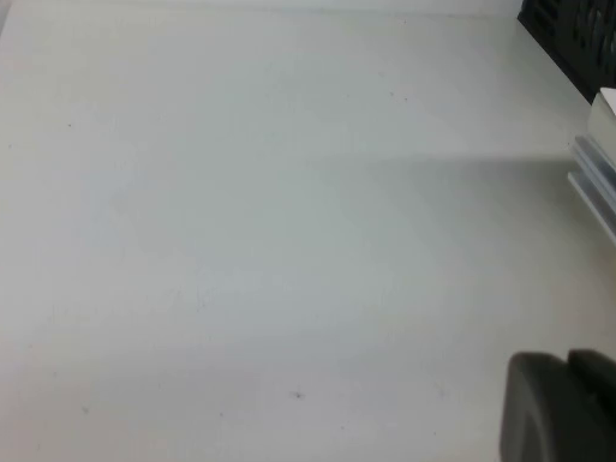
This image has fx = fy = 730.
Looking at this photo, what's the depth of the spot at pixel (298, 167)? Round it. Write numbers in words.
Sixteen inches.
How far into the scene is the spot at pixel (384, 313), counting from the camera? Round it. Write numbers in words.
Thirteen inches.
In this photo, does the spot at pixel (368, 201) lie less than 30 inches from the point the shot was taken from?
Yes.
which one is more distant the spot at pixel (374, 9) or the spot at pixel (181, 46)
The spot at pixel (374, 9).
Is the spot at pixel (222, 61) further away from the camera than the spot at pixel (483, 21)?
No.
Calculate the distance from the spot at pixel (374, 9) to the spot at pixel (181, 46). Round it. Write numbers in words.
Seven inches.
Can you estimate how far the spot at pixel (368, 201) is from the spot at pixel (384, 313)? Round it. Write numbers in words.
Three inches.
